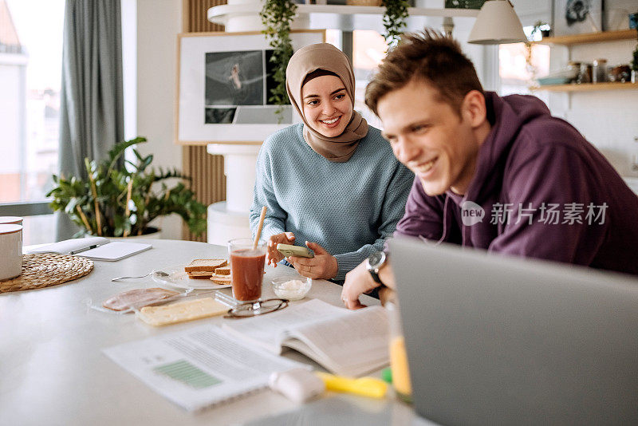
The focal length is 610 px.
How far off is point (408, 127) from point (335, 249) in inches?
35.8

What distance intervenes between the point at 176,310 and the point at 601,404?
894 millimetres

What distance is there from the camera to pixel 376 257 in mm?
1398

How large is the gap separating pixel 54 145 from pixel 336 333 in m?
3.84

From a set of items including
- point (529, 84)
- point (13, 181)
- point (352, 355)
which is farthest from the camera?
point (529, 84)

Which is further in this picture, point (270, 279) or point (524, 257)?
point (270, 279)

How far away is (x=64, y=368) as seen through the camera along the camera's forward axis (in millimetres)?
1045

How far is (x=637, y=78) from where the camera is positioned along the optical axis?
4039 mm

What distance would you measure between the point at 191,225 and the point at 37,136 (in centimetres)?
130

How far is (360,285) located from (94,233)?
9.71 feet

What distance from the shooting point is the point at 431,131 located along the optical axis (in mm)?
1193

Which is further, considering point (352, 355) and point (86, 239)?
point (86, 239)

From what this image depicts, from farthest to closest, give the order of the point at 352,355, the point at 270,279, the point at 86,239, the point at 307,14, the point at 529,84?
the point at 529,84 > the point at 307,14 > the point at 86,239 > the point at 270,279 > the point at 352,355

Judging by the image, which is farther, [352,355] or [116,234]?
[116,234]

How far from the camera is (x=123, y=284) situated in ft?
5.24

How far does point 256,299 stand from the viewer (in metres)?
1.43

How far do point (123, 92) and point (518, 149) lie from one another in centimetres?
379

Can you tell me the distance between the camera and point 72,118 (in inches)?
165

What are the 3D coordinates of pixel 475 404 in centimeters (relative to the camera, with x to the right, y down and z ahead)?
(21, 26, 82)

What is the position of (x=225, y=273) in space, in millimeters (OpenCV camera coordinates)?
(-249, 160, 1612)

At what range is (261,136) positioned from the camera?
353cm

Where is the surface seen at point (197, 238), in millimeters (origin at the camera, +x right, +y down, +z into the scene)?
(-990, 211, 4945)

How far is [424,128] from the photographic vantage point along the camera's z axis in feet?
3.92
